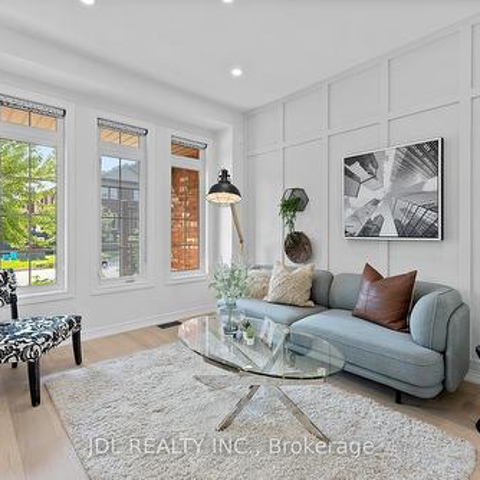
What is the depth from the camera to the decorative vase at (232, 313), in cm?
270.1
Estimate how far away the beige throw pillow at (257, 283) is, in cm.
374.3
